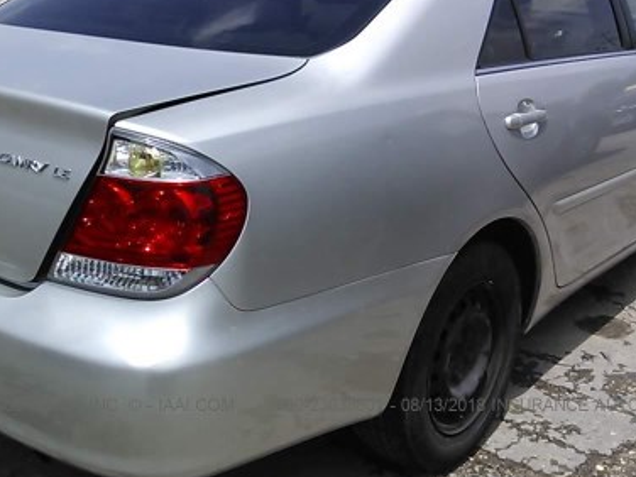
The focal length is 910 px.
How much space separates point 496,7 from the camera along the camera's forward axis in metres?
2.81

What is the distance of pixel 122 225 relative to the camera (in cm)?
193

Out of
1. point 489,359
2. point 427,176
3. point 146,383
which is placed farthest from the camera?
point 489,359

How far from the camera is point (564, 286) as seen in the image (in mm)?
3271

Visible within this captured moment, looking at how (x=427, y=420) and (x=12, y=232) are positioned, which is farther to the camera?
(x=427, y=420)

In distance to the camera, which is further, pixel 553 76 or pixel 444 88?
pixel 553 76

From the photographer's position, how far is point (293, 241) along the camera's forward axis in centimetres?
205

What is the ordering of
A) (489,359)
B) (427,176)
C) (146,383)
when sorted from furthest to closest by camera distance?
1. (489,359)
2. (427,176)
3. (146,383)

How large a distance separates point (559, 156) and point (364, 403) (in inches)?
42.9

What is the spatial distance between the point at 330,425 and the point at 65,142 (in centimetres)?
96

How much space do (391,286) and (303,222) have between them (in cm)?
38

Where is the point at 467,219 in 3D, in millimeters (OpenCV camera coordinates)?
(410, -54, 2535)

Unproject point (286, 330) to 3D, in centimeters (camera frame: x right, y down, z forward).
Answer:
(-7, 21, 207)

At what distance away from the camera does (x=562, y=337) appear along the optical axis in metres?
3.86

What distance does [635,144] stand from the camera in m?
3.48

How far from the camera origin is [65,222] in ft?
6.49

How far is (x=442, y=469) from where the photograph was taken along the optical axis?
2811mm

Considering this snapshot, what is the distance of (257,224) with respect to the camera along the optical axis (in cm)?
197

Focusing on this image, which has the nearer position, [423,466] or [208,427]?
[208,427]

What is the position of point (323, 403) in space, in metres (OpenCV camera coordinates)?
(0.01, 0.40, 2.25)

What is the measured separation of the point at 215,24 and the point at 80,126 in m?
0.76

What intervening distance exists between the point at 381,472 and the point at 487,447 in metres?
0.40

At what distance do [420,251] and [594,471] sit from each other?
1040mm
